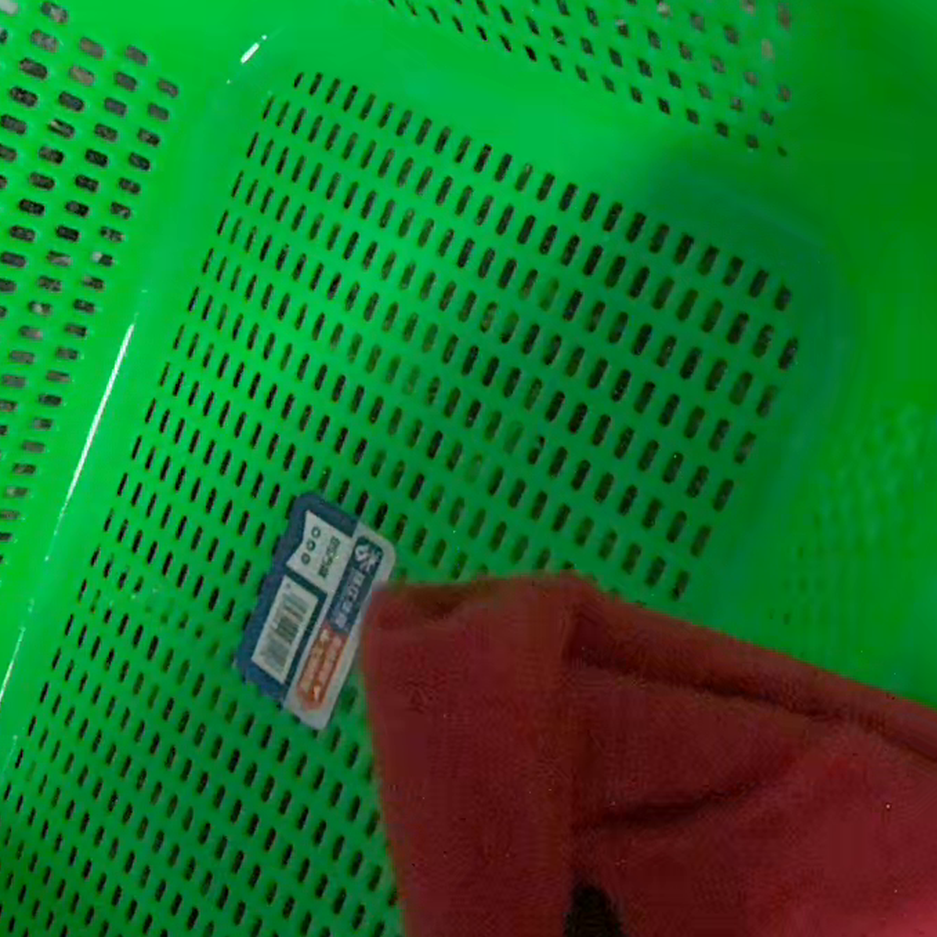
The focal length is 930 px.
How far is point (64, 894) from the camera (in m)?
0.288
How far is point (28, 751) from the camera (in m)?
0.297
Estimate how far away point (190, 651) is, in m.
0.273
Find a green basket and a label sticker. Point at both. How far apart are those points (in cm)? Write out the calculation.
Green basket: pixel (447, 114), depth ≈ 24.7 cm
Label sticker: pixel (336, 563), depth ≈ 25.5 cm
Gap in the image plane ≈ 11.7 cm
Depth gap = 25.5 - 24.7 = 0.8 cm
Distance = √(gap in the image plane² + depth gap²) = √(11.7² + 0.8²) = 11.7 cm
